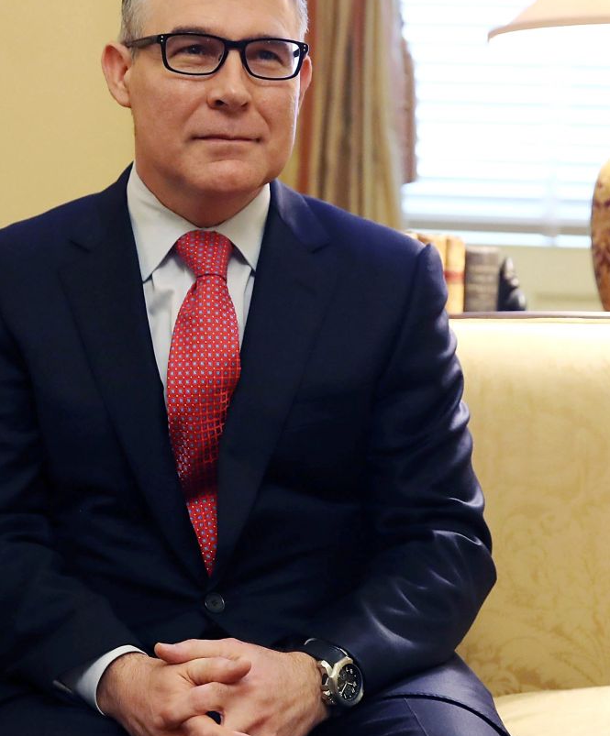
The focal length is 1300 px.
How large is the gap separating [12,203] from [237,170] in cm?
188

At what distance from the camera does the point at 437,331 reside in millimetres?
1639

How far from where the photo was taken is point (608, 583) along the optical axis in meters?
1.90

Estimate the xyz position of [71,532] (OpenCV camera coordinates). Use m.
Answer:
(-0.28, 0.20, 1.57)

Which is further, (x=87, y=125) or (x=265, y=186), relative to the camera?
(x=87, y=125)

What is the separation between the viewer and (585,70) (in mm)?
3509

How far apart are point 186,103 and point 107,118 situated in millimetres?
1752

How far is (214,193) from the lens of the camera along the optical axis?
63.5 inches

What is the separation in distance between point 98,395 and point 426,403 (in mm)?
397

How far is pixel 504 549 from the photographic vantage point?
74.9 inches

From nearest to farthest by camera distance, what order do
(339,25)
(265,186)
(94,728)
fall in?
(94,728) → (265,186) → (339,25)

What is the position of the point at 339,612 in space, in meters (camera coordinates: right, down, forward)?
(0.04, 0.28, 1.50)

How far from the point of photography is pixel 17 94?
3290 millimetres

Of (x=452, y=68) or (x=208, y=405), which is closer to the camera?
(x=208, y=405)

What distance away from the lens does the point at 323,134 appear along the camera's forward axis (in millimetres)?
3189

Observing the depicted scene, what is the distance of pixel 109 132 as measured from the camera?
3273 mm

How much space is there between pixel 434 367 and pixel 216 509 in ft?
1.06

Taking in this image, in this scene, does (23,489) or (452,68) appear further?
(452,68)

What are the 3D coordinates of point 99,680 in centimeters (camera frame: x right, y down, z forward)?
(-23, 34, 142)

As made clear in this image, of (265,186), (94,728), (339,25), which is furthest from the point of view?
(339,25)

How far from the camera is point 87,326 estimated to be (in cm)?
156

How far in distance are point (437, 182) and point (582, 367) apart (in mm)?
1753

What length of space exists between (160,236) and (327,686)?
597 millimetres
